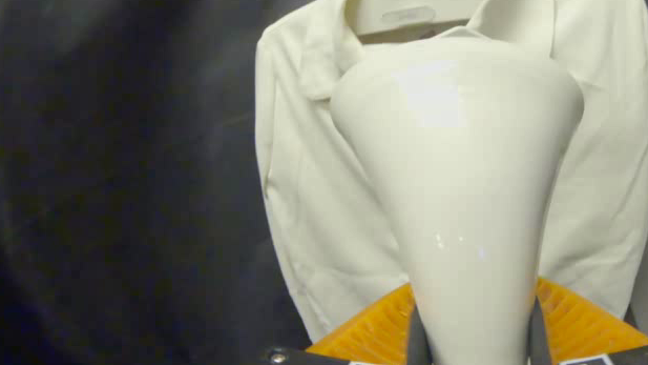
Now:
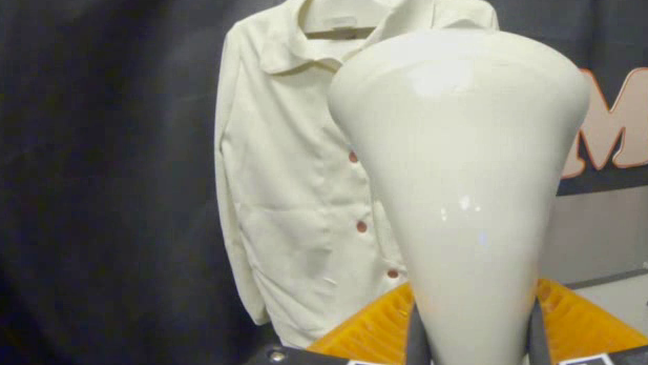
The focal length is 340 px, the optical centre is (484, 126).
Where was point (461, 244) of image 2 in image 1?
moved
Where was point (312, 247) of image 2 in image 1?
hidden
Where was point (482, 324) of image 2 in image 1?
moved
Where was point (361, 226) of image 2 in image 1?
hidden
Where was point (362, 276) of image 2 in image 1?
hidden
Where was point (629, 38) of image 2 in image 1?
out of view
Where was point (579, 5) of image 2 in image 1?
out of view
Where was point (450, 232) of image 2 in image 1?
moved
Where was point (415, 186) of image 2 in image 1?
moved
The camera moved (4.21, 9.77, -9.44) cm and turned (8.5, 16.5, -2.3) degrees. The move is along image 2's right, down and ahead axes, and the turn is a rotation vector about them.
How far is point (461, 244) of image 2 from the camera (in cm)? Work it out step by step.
Same point in image 1: it moved, so can't triangulate
Depth ≈ 9.5 cm
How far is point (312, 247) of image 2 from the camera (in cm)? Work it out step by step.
Same point in image 1: hidden, so can't triangulate
Depth ≈ 35.9 cm
